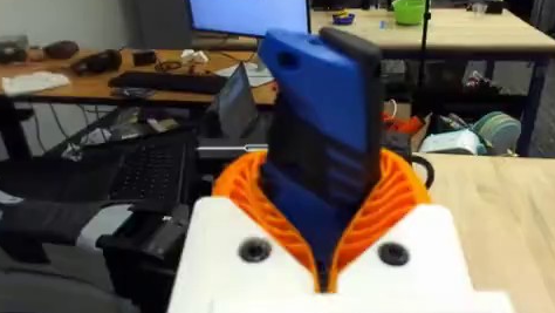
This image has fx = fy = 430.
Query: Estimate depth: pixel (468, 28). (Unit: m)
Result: About 2.24 m
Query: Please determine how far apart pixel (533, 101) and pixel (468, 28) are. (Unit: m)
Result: About 0.53 m
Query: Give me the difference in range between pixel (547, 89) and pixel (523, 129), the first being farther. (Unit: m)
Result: About 1.29 m
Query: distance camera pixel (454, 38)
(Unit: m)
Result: About 2.11 m
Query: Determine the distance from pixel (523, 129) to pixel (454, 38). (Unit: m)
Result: About 0.58 m
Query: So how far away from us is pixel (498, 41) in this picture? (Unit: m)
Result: About 2.01 m
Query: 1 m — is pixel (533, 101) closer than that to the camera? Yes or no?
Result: No
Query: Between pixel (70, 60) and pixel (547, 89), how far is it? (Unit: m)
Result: About 3.45 m
